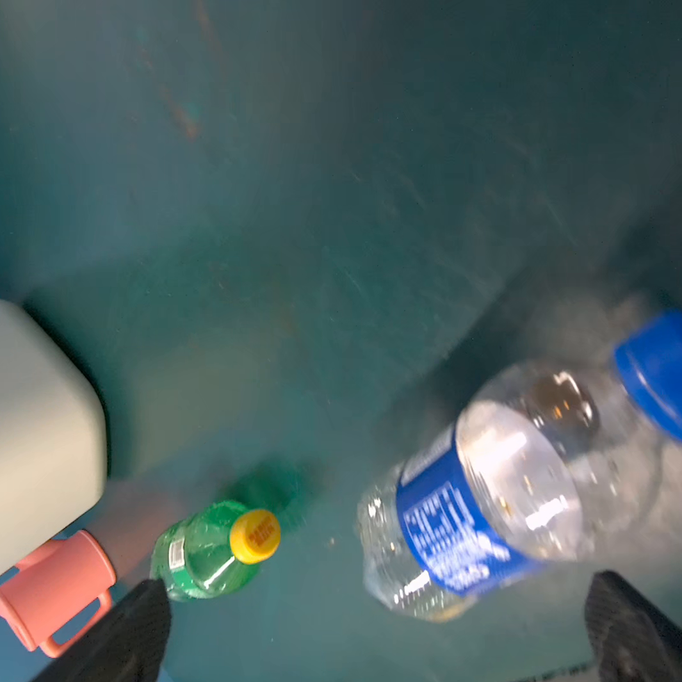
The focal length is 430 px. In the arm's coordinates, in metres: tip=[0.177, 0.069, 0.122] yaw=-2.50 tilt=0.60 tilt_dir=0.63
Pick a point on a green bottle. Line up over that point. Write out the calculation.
Green bottle: at (206, 552)
Going straight down, the gripper lands at: (467, 446)
Error right in the picture ~ -0.175 m
Error up in the picture ~ -0.164 m
Picture right, in the arm's axes = (cos(yaw), sin(yaw)) = (cos(-2.50), sin(-2.50)) = (-0.801, -0.598)
Picture up, in the arm's axes = (-sin(yaw), cos(yaw)) = (0.598, -0.801)
Move = error right * picture right + error up * picture up = -0.175 * (-0.801, -0.598) + (-0.164) * (0.598, -0.801) = (0.042, 0.236) m
Target = tip + move = (0.177, 0.069) + (0.042, 0.236) = (0.219, 0.305) m
Distance to move = sqrt(0.042**2 + 0.236**2) = 0.240 m
Lined up already (within 0.02 m)? 0.240 >= 0.02, so no
